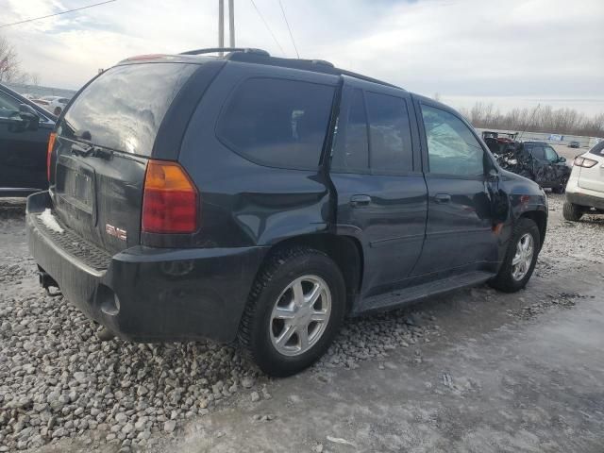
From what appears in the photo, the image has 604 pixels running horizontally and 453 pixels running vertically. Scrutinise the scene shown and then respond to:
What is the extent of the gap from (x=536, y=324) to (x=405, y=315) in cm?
118

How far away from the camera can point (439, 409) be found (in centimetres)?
271

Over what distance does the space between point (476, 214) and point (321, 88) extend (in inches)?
72.6

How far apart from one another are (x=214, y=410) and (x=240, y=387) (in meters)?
0.26

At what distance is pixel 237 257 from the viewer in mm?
2438

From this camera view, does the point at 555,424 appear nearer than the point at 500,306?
Yes

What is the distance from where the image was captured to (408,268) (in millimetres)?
3502

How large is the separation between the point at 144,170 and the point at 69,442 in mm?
1329

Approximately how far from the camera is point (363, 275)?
3.16m

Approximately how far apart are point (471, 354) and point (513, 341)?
531mm

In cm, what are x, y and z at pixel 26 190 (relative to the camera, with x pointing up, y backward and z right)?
(45, -593, -343)

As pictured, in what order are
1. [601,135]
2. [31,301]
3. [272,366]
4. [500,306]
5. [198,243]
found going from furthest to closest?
[601,135], [500,306], [31,301], [272,366], [198,243]

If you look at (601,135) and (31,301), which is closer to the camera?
(31,301)

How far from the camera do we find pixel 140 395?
2.60 meters

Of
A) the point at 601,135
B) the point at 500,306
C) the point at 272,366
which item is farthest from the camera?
the point at 601,135

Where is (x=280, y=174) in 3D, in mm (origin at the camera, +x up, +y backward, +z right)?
(291, -2635, -118)

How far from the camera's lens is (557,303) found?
4.71 metres

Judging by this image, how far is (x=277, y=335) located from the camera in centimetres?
286

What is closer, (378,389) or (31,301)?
(378,389)

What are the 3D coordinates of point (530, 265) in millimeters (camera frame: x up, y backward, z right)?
(-411, -4984, 2402)

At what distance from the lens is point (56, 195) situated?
3.17 metres

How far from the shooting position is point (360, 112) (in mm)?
3139

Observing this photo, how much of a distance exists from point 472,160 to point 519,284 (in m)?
1.61
